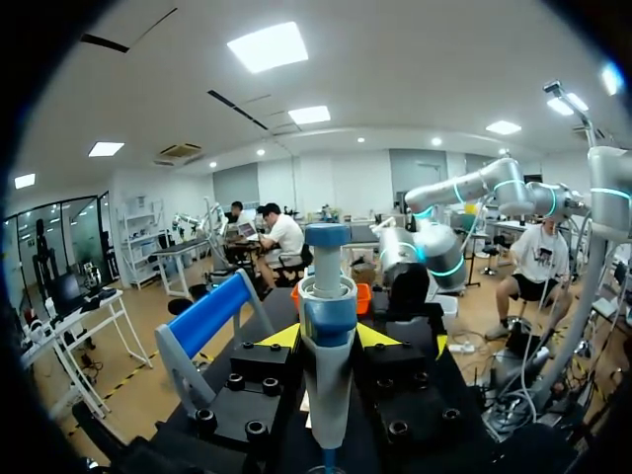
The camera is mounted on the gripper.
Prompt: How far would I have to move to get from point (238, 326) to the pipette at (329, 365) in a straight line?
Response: 0.56 meters

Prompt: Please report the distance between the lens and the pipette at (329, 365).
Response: 0.08 meters

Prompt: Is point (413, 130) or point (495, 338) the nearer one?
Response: point (495, 338)

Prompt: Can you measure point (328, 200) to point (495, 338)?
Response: 4.74 meters

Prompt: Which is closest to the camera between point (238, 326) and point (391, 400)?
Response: point (391, 400)

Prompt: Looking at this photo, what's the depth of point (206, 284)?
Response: 2.75 meters

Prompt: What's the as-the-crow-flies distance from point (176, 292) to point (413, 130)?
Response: 5.19 meters

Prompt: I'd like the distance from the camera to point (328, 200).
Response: 5.32 meters

